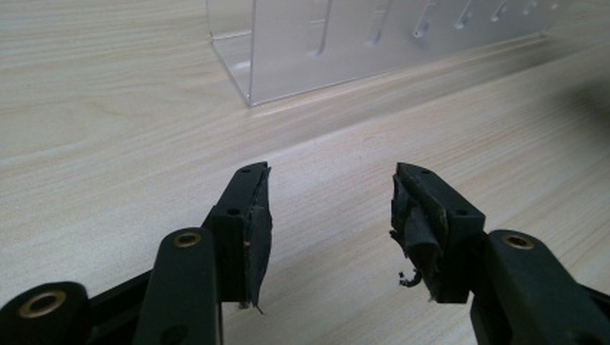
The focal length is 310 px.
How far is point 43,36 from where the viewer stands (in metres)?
0.182

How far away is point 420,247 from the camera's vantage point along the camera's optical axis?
8.0cm

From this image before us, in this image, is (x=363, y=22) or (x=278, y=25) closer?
(x=278, y=25)

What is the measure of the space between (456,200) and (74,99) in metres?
0.184

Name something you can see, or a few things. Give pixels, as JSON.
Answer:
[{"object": "clear plastic rack", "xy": [346, 43]}]

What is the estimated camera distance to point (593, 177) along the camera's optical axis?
0.646 feet

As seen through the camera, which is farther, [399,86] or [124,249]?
[399,86]

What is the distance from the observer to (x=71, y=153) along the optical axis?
144 millimetres

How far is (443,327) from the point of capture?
0.130m

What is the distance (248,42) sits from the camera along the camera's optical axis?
20.7cm

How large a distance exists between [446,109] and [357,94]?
62 mm

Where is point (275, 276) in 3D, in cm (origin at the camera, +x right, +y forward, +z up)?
(-1.2, 13.0, -4.3)

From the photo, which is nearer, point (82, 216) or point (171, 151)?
point (82, 216)

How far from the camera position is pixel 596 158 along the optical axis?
0.680 ft

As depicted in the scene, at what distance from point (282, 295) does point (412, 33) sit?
0.168 metres

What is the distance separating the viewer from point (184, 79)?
0.182m

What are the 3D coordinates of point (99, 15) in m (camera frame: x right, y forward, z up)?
(-0.133, 0.200, 0.102)

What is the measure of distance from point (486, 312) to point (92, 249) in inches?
5.35
